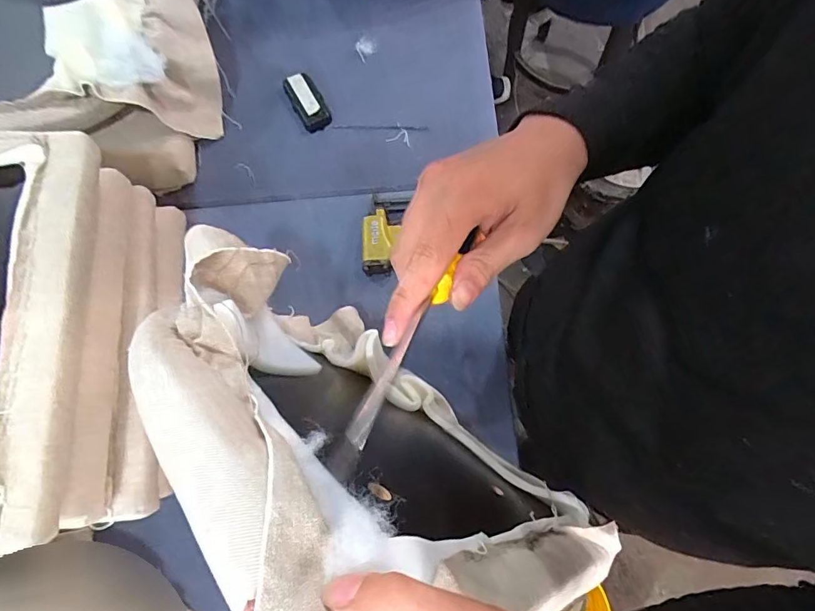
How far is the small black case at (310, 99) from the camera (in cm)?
79.9
